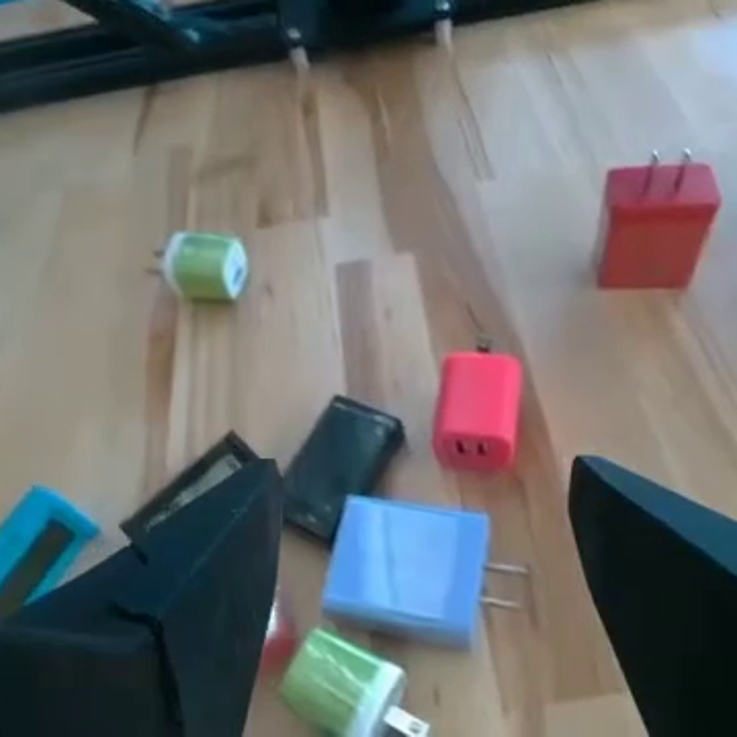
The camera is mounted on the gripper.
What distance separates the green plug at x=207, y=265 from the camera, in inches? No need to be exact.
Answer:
Roughly 14 inches.
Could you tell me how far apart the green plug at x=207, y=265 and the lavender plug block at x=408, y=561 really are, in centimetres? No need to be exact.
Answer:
Roughly 19 centimetres.
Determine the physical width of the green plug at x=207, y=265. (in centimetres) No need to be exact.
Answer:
Roughly 5 centimetres.
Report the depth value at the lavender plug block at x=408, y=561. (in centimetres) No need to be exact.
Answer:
Roughly 25 centimetres.
